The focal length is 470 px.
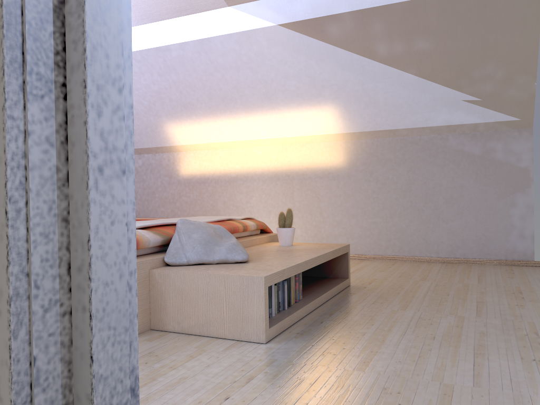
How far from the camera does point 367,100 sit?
4473mm

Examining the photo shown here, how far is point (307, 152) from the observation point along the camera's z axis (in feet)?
16.6

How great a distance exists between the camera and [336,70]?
4.35 m

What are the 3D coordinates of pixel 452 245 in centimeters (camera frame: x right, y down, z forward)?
(175, 41, 447)

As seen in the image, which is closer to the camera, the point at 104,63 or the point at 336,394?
the point at 104,63

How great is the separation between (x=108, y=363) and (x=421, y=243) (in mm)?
4317

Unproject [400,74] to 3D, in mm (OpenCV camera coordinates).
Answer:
(1169, -1145, 4188)

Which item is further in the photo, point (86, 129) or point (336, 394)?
point (336, 394)

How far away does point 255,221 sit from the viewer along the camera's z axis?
12.4ft

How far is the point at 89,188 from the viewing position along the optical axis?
23.8 inches

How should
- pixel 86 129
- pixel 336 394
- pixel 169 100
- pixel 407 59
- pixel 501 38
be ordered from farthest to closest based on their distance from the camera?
pixel 169 100 > pixel 407 59 > pixel 501 38 > pixel 336 394 > pixel 86 129

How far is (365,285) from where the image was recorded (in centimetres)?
346

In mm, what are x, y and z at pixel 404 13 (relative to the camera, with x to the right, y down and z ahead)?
(1092, -1534, 3806)

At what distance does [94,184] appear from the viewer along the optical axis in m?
0.61

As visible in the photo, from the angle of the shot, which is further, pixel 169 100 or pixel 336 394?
pixel 169 100

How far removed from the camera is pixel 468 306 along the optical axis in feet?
9.01

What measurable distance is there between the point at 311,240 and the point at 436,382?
11.2ft

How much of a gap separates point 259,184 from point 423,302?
278cm

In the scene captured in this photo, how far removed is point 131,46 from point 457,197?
4250 millimetres

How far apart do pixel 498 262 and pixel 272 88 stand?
2.71 m

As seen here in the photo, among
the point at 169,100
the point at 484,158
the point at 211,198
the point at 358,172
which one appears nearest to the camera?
the point at 484,158

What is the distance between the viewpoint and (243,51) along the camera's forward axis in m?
4.49

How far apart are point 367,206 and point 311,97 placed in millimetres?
1243
